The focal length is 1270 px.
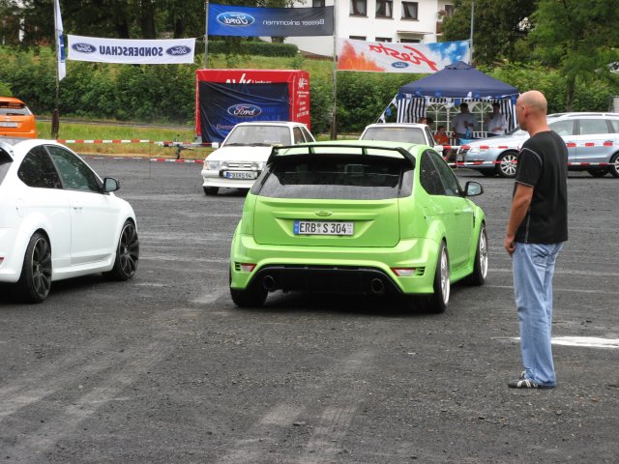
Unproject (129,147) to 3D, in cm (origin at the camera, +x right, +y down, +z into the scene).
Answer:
(-612, -287, 4312)

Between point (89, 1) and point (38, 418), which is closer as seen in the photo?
point (38, 418)

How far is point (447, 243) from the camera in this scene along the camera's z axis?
36.6ft

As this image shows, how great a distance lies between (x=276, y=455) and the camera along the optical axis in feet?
19.2

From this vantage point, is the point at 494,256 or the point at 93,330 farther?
the point at 494,256

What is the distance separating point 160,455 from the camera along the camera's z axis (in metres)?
5.85

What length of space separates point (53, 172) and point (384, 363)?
4.79 metres

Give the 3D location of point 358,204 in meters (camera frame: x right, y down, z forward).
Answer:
(0.40, -0.23, 10.38)

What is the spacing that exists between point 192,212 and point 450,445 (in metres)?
15.8

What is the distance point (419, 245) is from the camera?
1041 cm

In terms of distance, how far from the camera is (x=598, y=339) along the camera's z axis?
942 centimetres

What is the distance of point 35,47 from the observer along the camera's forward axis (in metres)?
66.9

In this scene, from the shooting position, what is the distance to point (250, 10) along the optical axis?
4156 centimetres

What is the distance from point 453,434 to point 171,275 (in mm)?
7224

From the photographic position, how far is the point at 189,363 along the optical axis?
27.0 feet

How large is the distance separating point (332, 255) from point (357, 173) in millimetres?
778

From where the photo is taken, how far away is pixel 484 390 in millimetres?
7473

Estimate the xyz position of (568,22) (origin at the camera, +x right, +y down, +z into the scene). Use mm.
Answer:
(8552, -6922, 42000)

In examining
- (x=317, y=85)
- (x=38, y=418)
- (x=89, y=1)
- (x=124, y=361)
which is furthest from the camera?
(x=89, y=1)

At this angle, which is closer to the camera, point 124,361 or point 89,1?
point 124,361

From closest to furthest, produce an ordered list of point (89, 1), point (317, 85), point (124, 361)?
point (124, 361) → point (317, 85) → point (89, 1)

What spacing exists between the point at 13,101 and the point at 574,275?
98.2ft

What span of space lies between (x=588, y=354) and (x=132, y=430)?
147 inches
